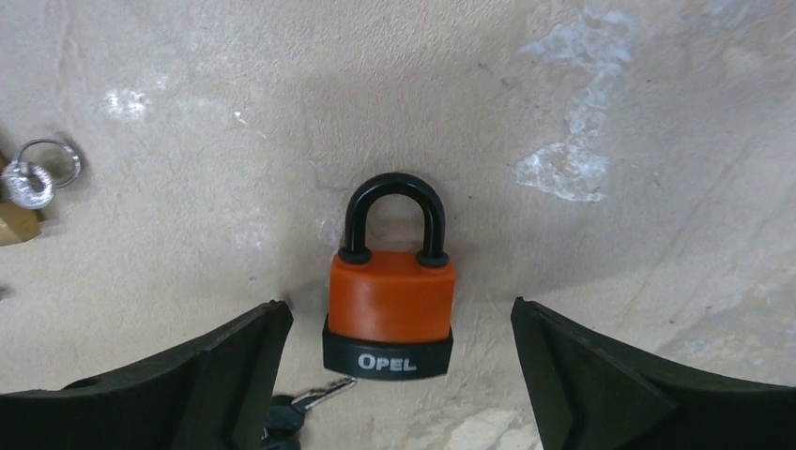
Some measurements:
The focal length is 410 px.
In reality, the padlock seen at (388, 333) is 41 millimetres wide.
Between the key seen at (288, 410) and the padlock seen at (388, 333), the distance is 77 millimetres.
